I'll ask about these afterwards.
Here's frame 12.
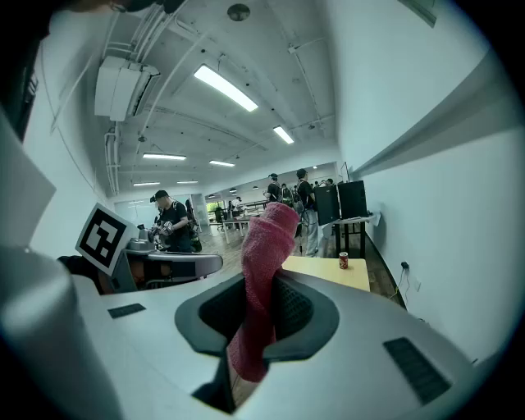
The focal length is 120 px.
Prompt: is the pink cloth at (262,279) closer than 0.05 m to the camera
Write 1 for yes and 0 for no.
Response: 0

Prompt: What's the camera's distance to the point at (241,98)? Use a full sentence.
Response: The camera is separated from the point at (241,98) by 1.6 m.

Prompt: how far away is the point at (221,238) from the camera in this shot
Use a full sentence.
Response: By my estimate, the point at (221,238) is 4.4 m from the camera.

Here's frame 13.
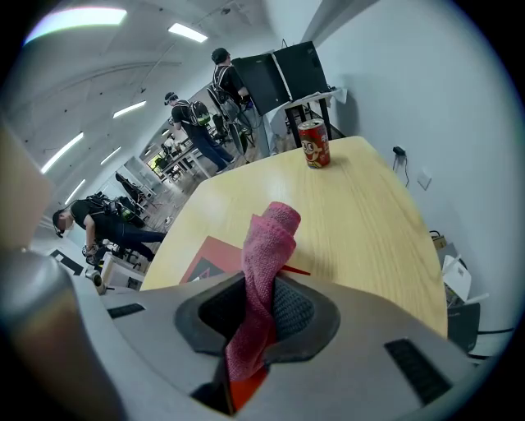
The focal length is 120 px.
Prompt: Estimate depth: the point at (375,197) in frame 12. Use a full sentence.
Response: The camera is separated from the point at (375,197) in frame 12 by 1.6 m.

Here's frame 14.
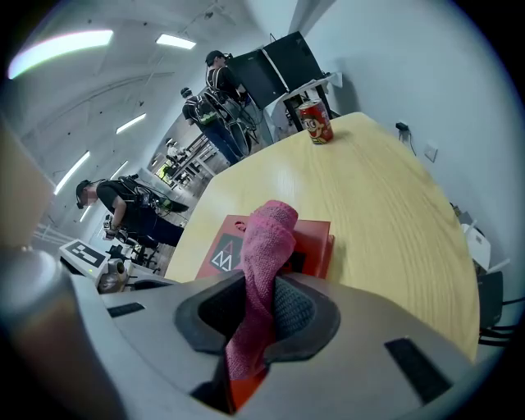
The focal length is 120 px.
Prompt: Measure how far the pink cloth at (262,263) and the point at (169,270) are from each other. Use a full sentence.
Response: From the pink cloth at (262,263) to the point at (169,270) it is 0.4 m.

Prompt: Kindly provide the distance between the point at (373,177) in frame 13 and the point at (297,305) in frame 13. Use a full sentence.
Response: The Euclidean distance from the point at (373,177) in frame 13 to the point at (297,305) in frame 13 measures 0.2 m.

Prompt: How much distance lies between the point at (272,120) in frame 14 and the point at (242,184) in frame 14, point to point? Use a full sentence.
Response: The straight-line distance between the point at (272,120) in frame 14 and the point at (242,184) in frame 14 is 1.3 m.

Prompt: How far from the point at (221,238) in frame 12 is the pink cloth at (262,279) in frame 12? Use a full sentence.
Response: The segment joining the pink cloth at (262,279) in frame 12 and the point at (221,238) in frame 12 has a length of 4.7 m.

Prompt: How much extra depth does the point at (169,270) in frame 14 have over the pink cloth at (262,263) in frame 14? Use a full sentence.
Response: The depth of the point at (169,270) in frame 14 exceeds that of the pink cloth at (262,263) in frame 14 by 0.2 m.

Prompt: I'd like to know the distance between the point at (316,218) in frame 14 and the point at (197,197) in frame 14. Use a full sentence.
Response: The vector from the point at (316,218) in frame 14 to the point at (197,197) in frame 14 has a length of 3.2 m.

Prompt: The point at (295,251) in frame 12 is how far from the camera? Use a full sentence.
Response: From where the picture was taken, the point at (295,251) in frame 12 is about 2.5 m away.

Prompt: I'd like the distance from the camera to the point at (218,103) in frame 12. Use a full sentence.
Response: The point at (218,103) in frame 12 sits 2.2 m from the camera.

